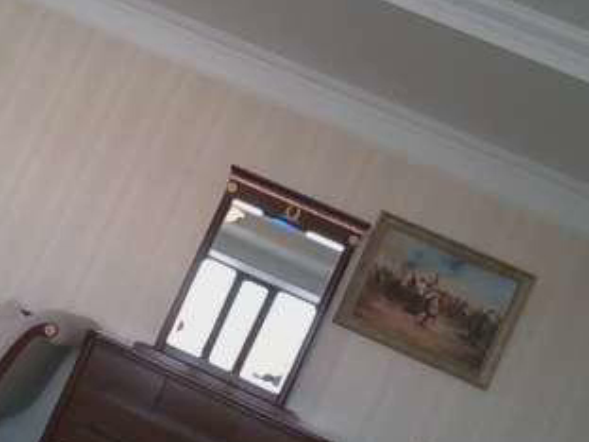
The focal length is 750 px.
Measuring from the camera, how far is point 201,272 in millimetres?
3671

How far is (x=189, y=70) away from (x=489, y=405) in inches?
88.00

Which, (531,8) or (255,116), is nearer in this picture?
(531,8)

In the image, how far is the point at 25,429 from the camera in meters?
3.405

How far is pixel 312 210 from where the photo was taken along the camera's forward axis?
3708 mm

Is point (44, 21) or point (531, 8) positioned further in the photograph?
point (44, 21)

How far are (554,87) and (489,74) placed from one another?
0.810 ft

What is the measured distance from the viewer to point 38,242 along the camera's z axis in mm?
3689

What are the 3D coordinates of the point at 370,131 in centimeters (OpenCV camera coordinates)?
(36.9, -44.0, 386.5)

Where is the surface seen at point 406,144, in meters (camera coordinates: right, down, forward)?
(0.545, -0.372, 3.864)

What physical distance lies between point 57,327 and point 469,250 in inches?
79.77

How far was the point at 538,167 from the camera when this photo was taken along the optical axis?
383.5 centimetres

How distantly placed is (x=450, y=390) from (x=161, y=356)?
4.620 ft

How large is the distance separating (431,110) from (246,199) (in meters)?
0.972

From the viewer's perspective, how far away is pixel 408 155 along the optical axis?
3.863m

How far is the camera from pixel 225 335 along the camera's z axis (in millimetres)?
3633

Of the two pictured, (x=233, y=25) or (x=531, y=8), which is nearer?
(x=531, y=8)

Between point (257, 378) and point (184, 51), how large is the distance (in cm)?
170.2

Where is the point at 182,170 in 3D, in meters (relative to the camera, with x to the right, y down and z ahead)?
(-0.576, -0.252, 3.795)

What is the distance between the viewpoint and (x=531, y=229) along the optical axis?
3827mm

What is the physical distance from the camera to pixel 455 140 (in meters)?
3.853
